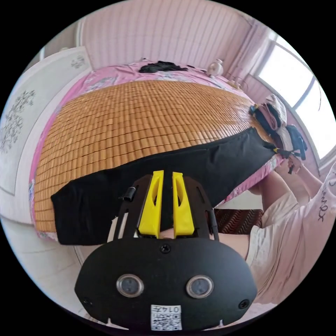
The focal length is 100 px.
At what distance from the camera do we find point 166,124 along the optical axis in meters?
0.44

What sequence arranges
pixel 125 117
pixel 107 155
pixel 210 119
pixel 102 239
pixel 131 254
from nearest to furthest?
pixel 131 254 → pixel 102 239 → pixel 107 155 → pixel 125 117 → pixel 210 119

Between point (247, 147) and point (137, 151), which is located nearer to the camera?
point (137, 151)

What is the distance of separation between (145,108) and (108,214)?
0.53 meters

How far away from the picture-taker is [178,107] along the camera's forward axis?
515mm

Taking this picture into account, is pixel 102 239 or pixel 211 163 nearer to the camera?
pixel 102 239

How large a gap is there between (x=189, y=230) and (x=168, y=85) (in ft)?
3.12

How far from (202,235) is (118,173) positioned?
318 millimetres

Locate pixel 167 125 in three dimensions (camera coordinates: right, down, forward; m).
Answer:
(-0.011, -0.215, 0.438)

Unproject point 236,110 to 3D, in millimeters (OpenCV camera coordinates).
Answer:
(627, -567, 693)

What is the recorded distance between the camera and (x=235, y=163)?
1.342ft

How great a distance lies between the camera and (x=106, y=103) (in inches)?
18.16

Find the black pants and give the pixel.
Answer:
(196,164)

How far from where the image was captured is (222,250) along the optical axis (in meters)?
0.04

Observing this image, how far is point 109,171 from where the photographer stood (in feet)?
0.99

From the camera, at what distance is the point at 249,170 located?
418 millimetres

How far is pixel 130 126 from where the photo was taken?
15.92 inches

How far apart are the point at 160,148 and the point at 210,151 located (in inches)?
8.32
